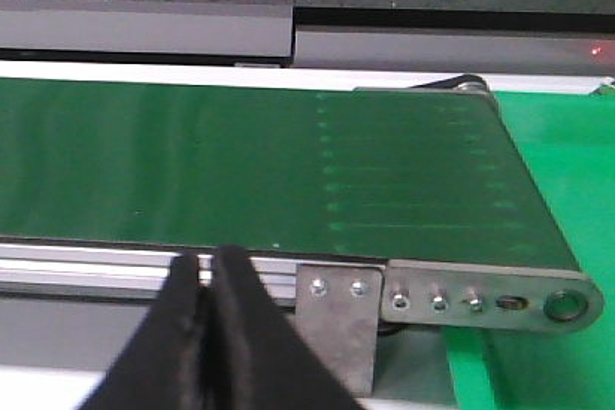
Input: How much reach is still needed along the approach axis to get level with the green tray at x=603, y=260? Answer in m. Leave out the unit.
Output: 0.229
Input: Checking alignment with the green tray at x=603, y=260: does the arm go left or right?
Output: right
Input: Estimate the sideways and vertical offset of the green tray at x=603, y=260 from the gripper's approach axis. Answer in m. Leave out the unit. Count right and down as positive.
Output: (0.206, 0.137)
